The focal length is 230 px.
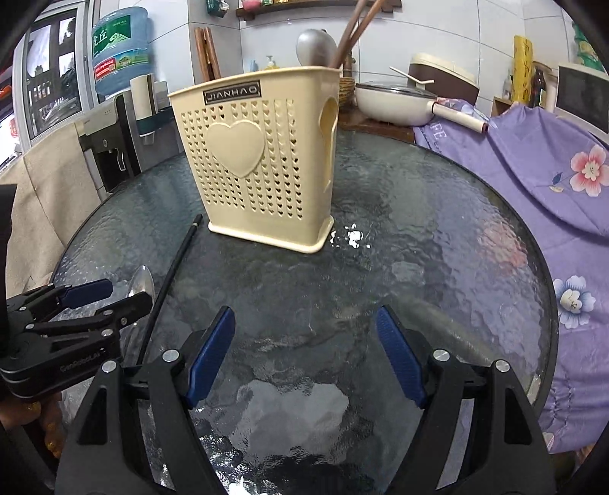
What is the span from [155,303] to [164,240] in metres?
0.10

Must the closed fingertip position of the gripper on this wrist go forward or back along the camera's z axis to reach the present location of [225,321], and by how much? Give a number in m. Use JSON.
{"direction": "back", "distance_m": 0.029}

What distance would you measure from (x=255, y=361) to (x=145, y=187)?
1.377 feet

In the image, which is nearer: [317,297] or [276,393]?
[276,393]

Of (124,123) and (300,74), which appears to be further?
(124,123)

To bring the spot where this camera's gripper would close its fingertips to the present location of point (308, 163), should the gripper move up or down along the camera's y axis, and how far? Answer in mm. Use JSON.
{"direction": "up", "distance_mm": 94}

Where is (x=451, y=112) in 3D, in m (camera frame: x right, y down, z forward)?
(0.418, -0.378, 0.490)

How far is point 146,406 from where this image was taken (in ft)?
0.35

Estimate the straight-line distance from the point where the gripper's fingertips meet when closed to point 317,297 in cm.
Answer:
5.1

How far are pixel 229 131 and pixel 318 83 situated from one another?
3.04 inches

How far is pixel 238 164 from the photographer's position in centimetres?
17.6

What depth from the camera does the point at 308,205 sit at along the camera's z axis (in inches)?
7.26

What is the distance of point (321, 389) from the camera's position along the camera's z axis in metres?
0.12

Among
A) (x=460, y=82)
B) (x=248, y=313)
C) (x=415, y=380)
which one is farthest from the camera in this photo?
(x=460, y=82)

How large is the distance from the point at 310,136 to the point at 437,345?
0.563 feet

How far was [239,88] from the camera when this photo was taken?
130mm

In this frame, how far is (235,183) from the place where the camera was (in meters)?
0.19

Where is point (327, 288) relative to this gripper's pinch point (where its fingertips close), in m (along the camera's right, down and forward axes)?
(0.017, -0.002, 0.057)

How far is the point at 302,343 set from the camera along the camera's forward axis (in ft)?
0.49

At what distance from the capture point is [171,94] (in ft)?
0.48

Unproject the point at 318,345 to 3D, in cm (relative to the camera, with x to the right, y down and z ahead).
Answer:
(0.9, 6.8, 14.9)

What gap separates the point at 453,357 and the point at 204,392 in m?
0.09

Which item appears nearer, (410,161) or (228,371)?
(228,371)

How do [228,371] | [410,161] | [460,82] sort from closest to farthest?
[228,371] < [410,161] < [460,82]

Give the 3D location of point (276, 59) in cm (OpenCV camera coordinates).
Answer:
(-13.8, -91.8, 87.8)

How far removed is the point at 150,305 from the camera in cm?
14.8

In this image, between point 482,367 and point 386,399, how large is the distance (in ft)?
0.25
